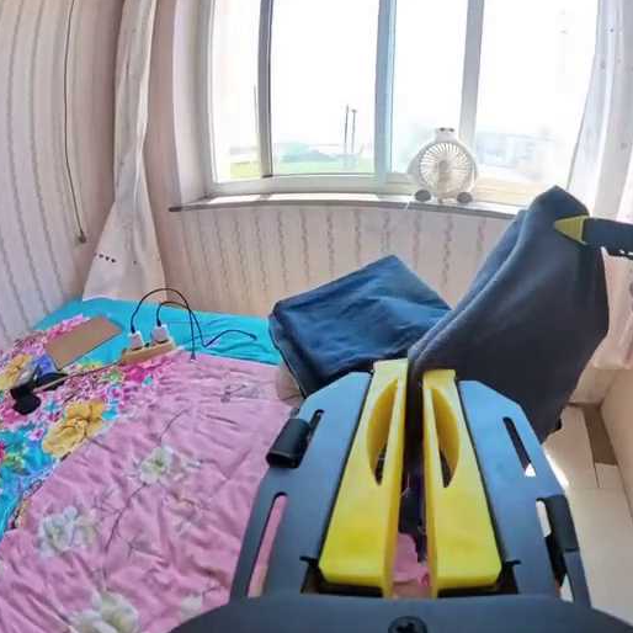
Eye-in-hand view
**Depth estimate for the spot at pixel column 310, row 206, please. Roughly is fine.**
I'd estimate 154 centimeters.

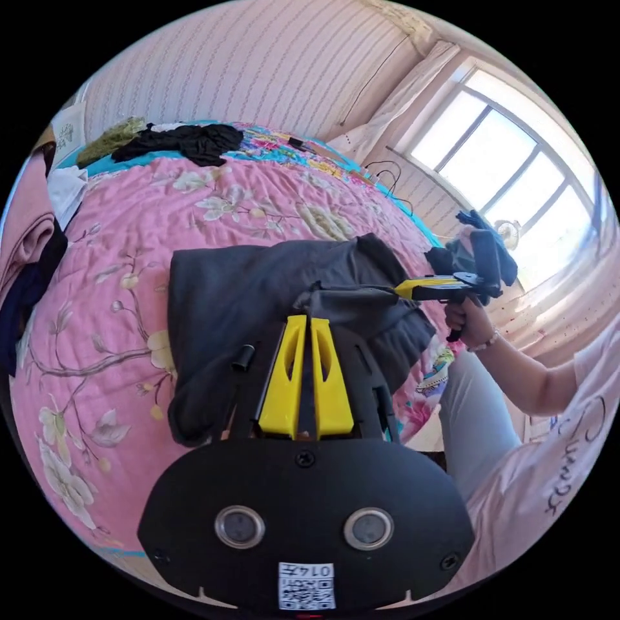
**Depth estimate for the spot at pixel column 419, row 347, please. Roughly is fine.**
I'd estimate 33 centimeters.

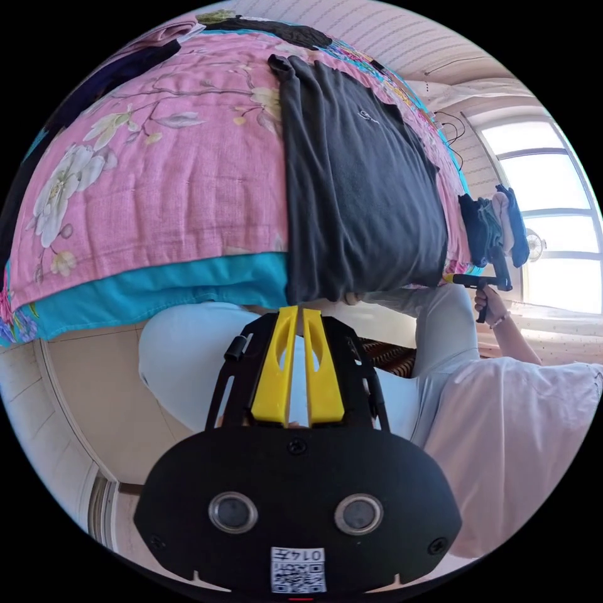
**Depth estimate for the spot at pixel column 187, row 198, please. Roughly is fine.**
I'd estimate 12 centimeters.

